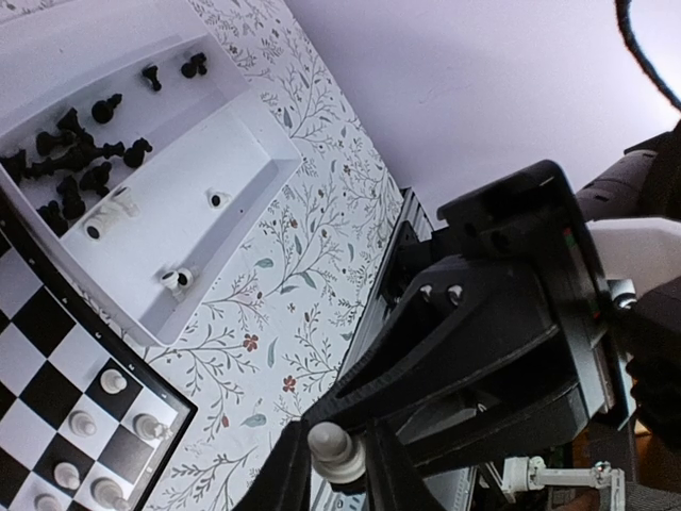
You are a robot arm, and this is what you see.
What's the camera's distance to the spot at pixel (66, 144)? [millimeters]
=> 208 millimeters
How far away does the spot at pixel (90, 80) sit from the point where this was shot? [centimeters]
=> 23.4 centimeters
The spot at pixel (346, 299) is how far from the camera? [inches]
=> 18.2 inches
